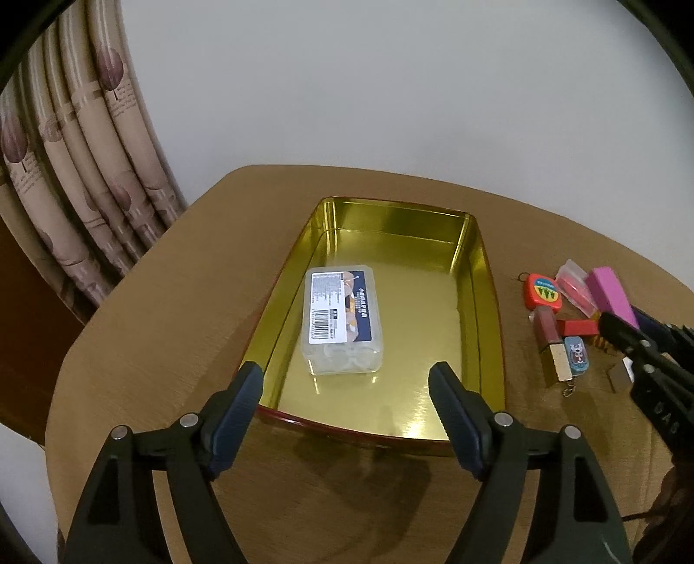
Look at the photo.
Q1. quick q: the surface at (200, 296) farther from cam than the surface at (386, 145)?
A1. no

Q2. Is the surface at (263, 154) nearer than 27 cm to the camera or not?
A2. no

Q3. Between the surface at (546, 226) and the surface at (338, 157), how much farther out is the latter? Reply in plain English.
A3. I'd say 10.1 cm.

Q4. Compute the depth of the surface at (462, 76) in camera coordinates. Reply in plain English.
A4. That's 26.4 cm.

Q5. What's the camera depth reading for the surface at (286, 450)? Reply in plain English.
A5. About 17.4 cm.

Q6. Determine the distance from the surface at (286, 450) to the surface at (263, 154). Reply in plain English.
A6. Just about 51.2 cm.

